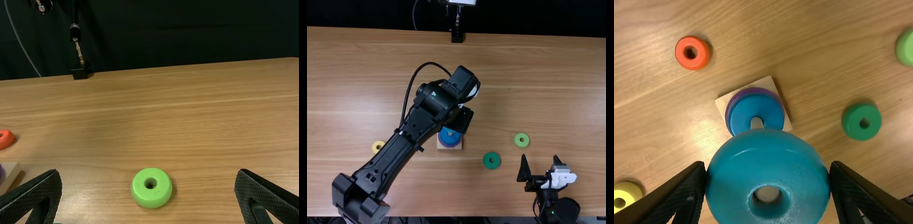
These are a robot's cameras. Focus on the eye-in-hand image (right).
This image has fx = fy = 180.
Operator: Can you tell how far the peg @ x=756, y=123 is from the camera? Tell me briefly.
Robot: Seen from the camera, the peg @ x=756, y=123 lies at a depth of 18.9cm.
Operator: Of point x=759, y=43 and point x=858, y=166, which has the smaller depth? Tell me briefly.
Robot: From the camera's viewpoint, the closer of point x=759, y=43 and point x=858, y=166 is point x=759, y=43.
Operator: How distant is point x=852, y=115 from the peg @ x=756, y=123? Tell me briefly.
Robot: The peg @ x=756, y=123 and point x=852, y=115 are 15.8cm apart.
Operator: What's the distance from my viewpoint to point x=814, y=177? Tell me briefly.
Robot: Looking through the camera, point x=814, y=177 is about 8.1cm away.
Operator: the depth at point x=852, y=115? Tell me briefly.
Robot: The camera sees point x=852, y=115 at a depth of 26.8cm.
